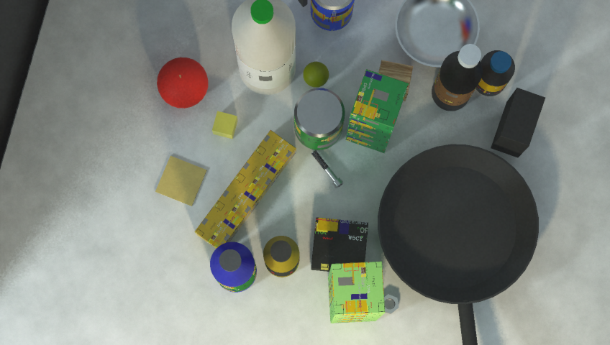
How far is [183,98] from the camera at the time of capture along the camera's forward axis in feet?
6.442

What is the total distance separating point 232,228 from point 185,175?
0.387 feet

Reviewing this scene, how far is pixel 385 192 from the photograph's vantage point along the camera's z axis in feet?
6.422

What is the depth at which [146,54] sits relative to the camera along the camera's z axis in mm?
2036

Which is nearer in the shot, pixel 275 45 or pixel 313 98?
pixel 275 45

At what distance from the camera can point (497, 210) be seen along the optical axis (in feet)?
6.546

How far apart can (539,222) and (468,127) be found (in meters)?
0.180

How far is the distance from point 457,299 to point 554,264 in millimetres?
167

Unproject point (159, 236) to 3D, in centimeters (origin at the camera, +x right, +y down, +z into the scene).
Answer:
(-22.1, 9.7, 199.0)

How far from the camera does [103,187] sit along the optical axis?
2.002m

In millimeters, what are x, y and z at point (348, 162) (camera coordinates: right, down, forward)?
(67, -16, 2010)

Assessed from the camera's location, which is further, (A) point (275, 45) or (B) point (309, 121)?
(B) point (309, 121)

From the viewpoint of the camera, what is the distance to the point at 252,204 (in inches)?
77.25

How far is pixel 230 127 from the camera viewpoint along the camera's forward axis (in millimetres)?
1986

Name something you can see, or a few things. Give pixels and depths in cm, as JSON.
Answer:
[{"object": "tile", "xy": [180, 180], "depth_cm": 200.0}, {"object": "pan", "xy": [458, 227], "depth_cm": 199.1}]

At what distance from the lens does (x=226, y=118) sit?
198.9cm

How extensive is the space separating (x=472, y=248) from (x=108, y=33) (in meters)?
0.651
